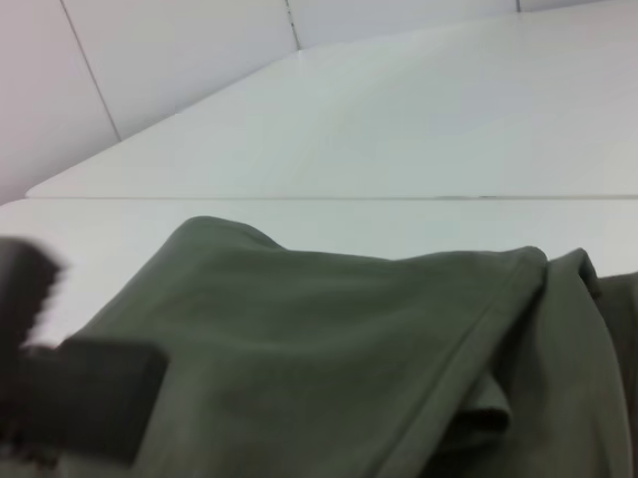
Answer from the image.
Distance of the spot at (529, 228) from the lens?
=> 39.5 centimetres
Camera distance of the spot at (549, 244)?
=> 37.2 centimetres
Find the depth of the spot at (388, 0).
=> 107.0 centimetres
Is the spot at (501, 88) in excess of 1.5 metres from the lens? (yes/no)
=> no
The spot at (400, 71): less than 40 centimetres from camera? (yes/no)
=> no
